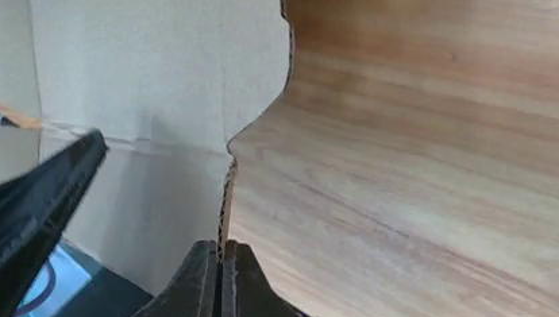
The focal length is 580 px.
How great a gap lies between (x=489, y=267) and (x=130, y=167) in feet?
0.444

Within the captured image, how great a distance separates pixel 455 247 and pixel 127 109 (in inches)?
5.21

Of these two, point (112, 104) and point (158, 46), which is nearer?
point (158, 46)

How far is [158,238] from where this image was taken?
21.2cm

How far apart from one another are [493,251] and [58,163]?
0.127m

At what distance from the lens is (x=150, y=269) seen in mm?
214

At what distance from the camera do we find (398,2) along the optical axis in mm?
140

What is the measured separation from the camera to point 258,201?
0.228m

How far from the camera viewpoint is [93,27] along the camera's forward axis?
225 mm

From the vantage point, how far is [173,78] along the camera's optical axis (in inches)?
7.87

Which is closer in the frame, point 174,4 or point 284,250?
point 174,4

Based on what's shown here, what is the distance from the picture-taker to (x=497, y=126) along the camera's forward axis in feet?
0.448

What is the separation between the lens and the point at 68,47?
0.807ft

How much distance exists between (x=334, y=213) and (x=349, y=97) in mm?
47

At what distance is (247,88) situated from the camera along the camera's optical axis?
0.181m

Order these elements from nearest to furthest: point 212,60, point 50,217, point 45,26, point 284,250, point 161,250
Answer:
point 50,217 < point 212,60 < point 161,250 < point 284,250 < point 45,26

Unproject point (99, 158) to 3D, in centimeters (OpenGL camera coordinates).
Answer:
(-5.7, 0.0, -17.7)

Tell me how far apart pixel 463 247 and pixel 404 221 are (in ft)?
0.062

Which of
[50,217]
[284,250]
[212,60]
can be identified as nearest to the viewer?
[50,217]

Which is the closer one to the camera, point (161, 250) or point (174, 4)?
point (174, 4)

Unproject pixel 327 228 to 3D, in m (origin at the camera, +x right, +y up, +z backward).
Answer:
(0.016, -0.024, -0.203)

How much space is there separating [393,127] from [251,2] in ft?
0.173

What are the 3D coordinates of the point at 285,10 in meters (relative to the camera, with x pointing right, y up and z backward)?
(0.001, 0.042, -0.167)
